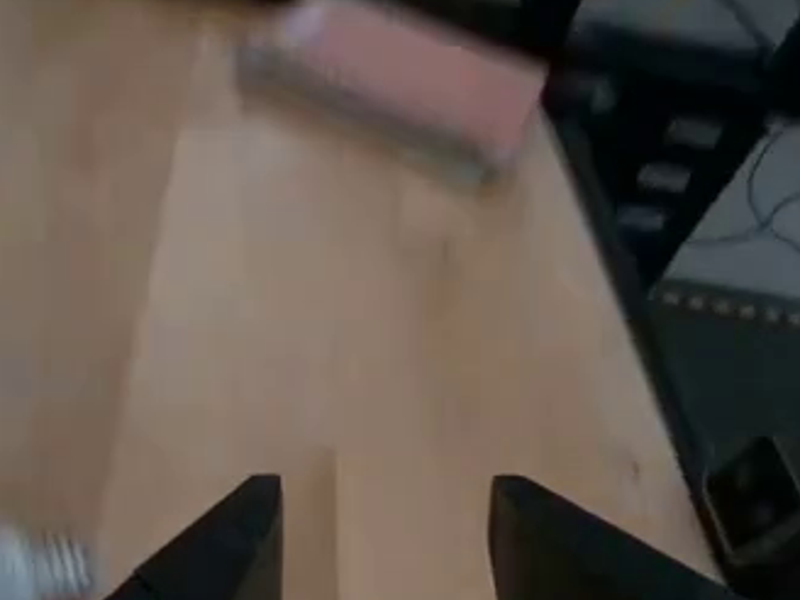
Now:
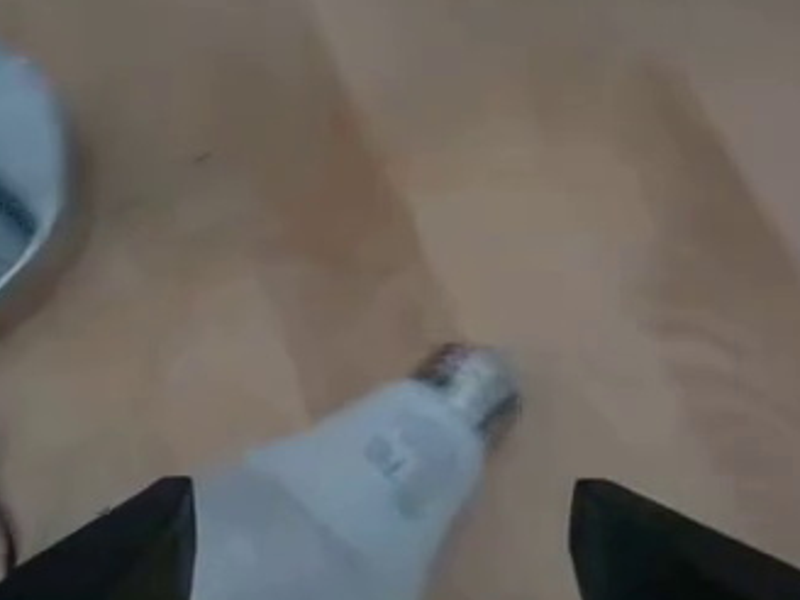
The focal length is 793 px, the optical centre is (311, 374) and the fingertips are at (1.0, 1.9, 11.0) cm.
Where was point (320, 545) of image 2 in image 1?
out of view
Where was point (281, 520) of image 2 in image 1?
out of view
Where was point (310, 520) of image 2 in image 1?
out of view
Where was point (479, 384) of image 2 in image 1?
[66, 561]
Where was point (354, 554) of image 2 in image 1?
out of view
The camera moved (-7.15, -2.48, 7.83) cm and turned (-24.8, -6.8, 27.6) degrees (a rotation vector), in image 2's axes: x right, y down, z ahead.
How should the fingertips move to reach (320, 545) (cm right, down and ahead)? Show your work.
Same point in image 1: out of view, so can't triangulate
Depth by eye ≈ 14.8 cm
Right of the camera = (x - centre x) * depth / focal length = (320 - 311) * 14.8 / 793 = 0.2 cm
Down from the camera = (y - centre y) * depth / focal length = (545 - 374) * 14.8 / 793 = 3.2 cm
From the fingertips = (right, down, depth) - fingertips = (0.2, 3.2, 14.8) - (1.0, 1.9, 11.0) = (-0.8, 1.3, 3.8) cm
Between the fingers? no
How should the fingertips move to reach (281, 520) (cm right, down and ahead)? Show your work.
Same point in image 1: out of view, so can't triangulate
Depth by eye ≈ 14.8 cm
Right of the camera = (x - centre x) * depth / focal length = (281 - 311) * 14.8 / 793 = -0.6 cm
Down from the camera = (y - centre y) * depth / focal length = (520 - 374) * 14.8 / 793 = 2.7 cm
From the fingertips = (right, down, depth) - fingertips = (-0.6, 2.7, 14.8) - (1.0, 1.9, 11.0) = (-1.6, 0.8, 3.8) cm
Between the fingers? no
